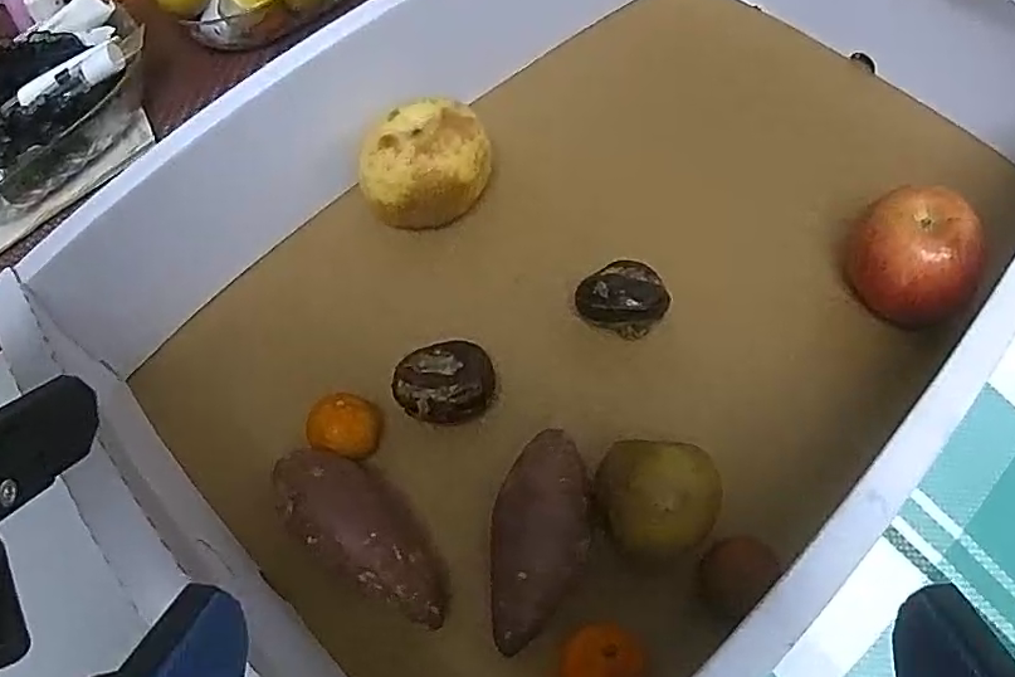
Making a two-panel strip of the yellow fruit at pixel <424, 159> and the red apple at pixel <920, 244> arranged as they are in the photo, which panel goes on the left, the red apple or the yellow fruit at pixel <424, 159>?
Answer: the yellow fruit
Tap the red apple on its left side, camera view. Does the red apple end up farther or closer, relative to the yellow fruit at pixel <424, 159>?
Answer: farther
